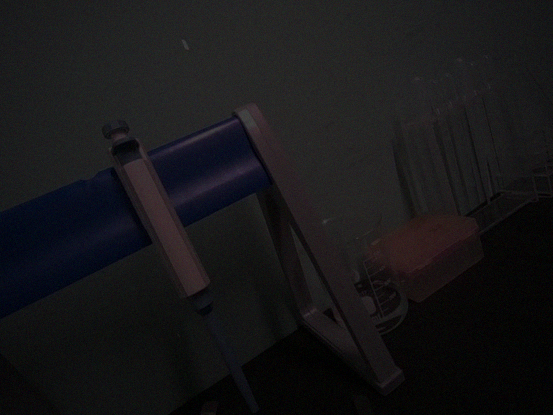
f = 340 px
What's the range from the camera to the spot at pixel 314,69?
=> Roughly 0.471 m
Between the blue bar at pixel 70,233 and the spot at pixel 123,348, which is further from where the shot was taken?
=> The spot at pixel 123,348
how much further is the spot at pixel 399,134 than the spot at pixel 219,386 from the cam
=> Roughly 0.106 m
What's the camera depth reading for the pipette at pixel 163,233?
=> Roughly 0.224 m
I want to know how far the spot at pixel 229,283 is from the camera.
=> Roughly 0.443 m
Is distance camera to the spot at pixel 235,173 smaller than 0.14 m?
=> Nope
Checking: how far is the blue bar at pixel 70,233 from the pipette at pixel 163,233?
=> Roughly 0.066 m
